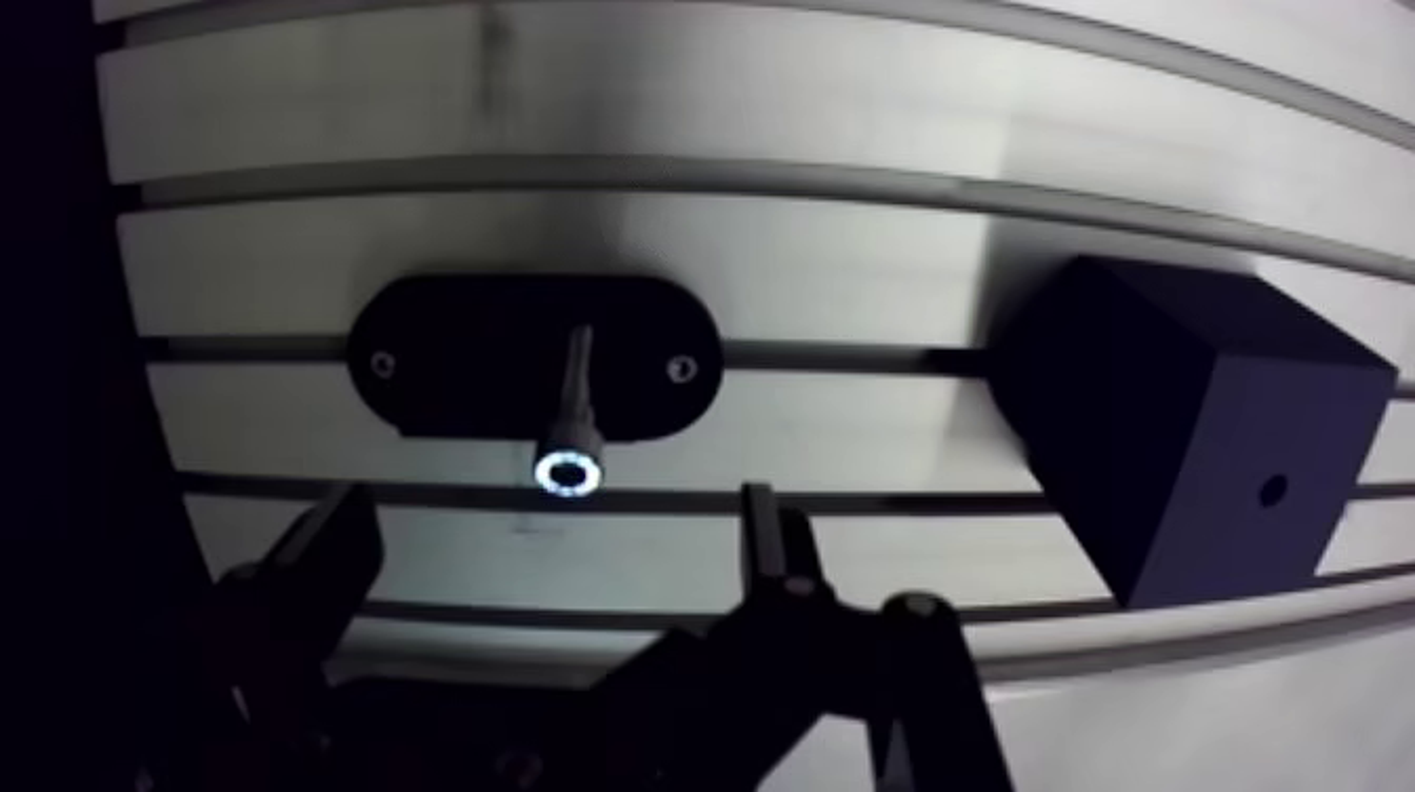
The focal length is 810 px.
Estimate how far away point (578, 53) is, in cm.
18.4
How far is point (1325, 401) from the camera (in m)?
0.160
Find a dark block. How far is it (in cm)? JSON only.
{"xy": [1190, 399], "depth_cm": 16.2}
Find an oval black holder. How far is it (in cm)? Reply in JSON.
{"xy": [464, 335], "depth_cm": 20.5}
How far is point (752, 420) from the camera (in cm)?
23.5
